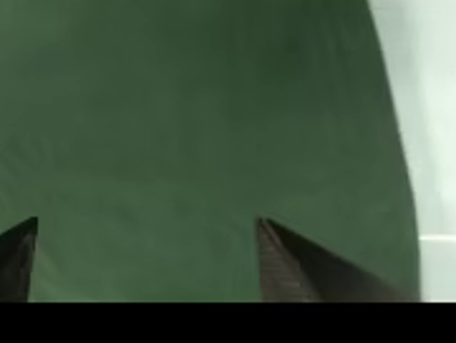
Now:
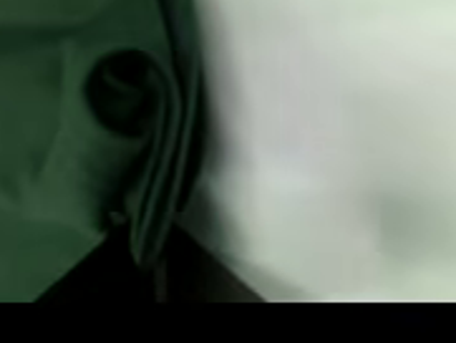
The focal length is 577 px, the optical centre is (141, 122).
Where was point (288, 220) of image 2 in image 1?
out of view
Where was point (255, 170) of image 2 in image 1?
out of view
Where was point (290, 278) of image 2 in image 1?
out of view
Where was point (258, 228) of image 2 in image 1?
out of view
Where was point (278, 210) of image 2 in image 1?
out of view
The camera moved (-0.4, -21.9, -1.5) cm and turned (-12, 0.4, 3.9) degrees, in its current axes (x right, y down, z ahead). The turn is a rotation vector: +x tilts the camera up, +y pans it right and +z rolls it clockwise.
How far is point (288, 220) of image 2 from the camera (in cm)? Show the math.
Same point in image 1: out of view, so can't triangulate
Depth ≈ 17.0 cm
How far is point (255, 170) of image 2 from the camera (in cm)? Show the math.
Same point in image 1: out of view, so can't triangulate
Depth ≈ 16.8 cm
